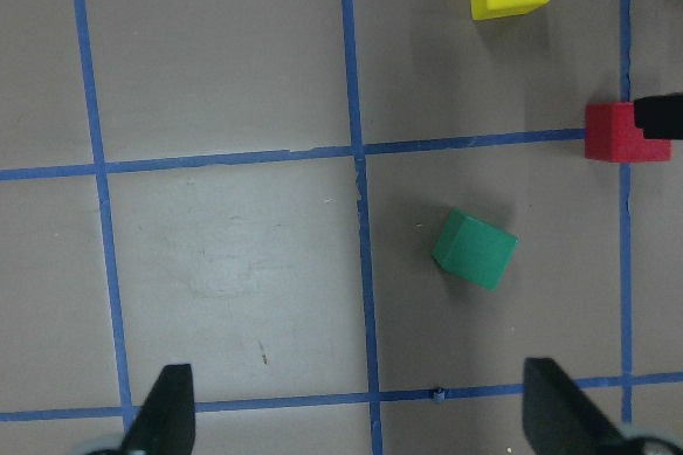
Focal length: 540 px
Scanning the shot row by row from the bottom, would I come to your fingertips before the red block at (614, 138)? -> yes
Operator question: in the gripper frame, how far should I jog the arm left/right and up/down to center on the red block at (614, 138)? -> right 0.232 meters; up 0.058 meters
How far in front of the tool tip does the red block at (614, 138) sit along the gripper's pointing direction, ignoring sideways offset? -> 0.291 meters
